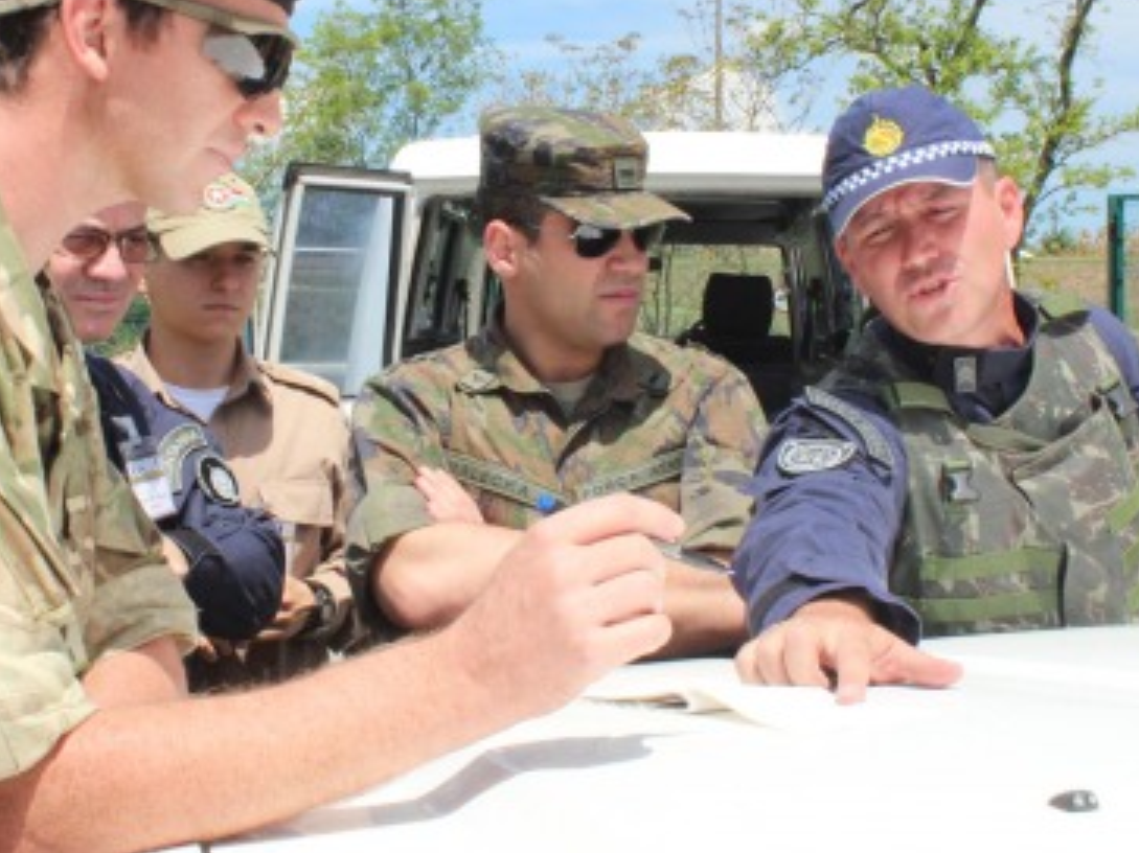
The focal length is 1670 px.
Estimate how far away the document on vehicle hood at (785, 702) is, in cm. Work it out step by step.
Edges: (622, 672), (926, 714)
Real size ~ 30.4 cm
Size in pixels = sqrt((926 - 622)**2 + (714 - 672)**2) = 307 px
Depth = focal length * real size / size in pixels = 1670 * 30.4 / 307 = 165.4 cm
